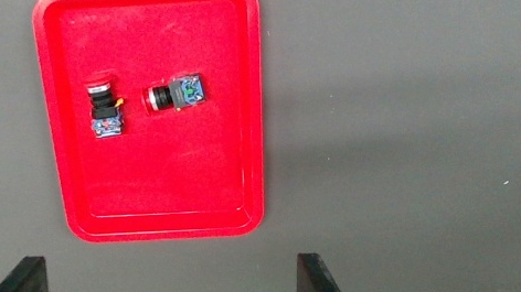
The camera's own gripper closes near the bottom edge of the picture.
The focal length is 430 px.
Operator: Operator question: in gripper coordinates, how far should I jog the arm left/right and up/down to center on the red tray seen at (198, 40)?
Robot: 0.006m right / 0.130m up
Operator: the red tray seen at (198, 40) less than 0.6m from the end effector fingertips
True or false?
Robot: True
